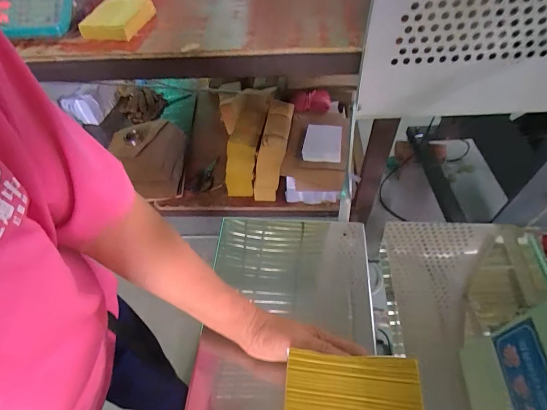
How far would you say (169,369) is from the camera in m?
0.681

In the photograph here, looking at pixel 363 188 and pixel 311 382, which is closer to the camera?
pixel 311 382

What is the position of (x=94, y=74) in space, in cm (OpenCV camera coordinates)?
(-42.9, -30.9, 78.6)

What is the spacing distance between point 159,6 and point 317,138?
0.577 meters

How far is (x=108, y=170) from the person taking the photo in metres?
0.324

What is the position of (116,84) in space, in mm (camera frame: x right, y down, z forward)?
(-683, -516, 1429)

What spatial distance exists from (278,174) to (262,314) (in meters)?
0.715

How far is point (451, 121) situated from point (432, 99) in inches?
31.73

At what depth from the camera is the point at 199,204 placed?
1.117 meters

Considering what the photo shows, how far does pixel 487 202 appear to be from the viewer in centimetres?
163.2

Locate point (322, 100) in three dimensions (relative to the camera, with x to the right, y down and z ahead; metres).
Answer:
(0.163, -0.352, 1.149)

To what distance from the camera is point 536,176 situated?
1017mm

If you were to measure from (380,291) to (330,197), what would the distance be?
1.464 feet

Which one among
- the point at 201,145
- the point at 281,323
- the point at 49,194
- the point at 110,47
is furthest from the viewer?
the point at 201,145

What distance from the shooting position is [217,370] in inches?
27.30

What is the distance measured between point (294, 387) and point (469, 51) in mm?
595

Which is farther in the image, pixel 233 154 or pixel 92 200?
pixel 233 154

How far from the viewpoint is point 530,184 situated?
1044mm

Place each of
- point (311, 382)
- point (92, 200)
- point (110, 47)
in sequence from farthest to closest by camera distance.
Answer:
point (110, 47) > point (92, 200) > point (311, 382)

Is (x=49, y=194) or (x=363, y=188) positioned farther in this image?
(x=363, y=188)

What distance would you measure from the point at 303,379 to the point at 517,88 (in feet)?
2.095

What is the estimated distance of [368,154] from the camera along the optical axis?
2.985 ft

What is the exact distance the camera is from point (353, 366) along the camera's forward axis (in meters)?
0.284
